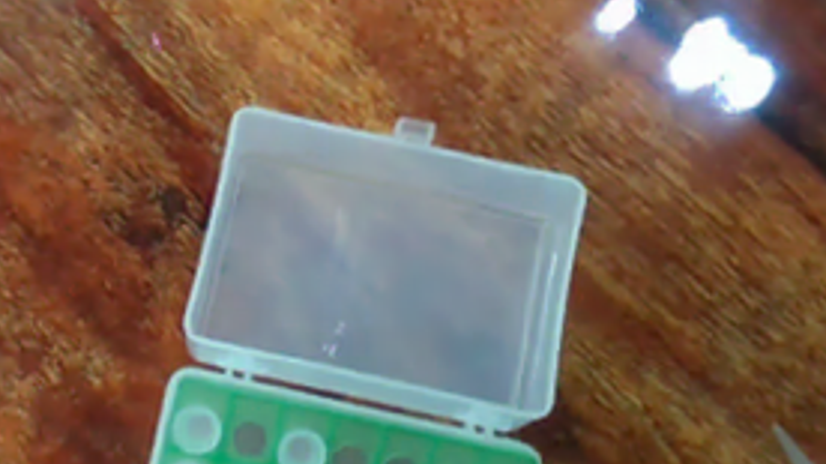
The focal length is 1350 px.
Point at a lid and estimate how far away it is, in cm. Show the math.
Pixel: (390, 246)
Edge pixels: (211, 219), (564, 301)
Apparent size = sqrt((564 - 211)**2 + (301 - 219)**2) = 362 px
Real size ~ 13.4 cm
Depth = focal length * real size / apparent size = 1350 * 13.4 / 362 = 50.0 cm
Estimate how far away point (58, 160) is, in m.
0.580
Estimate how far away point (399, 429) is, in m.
0.439
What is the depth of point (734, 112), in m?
0.577
